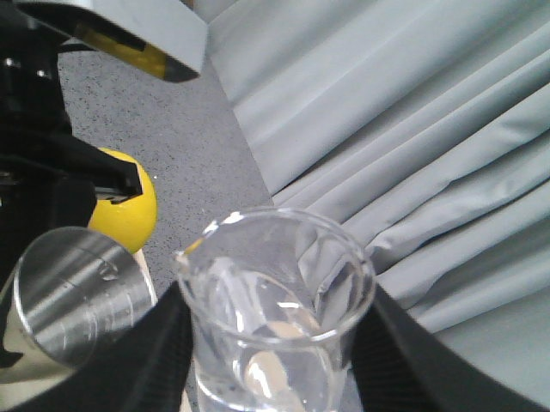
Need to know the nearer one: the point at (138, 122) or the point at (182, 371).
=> point at (182, 371)
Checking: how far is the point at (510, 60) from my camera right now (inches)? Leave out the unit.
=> 21.0
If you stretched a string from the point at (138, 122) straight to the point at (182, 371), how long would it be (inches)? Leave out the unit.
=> 18.9
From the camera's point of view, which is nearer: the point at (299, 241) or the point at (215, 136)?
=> point at (299, 241)
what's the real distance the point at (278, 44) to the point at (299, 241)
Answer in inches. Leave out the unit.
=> 26.7
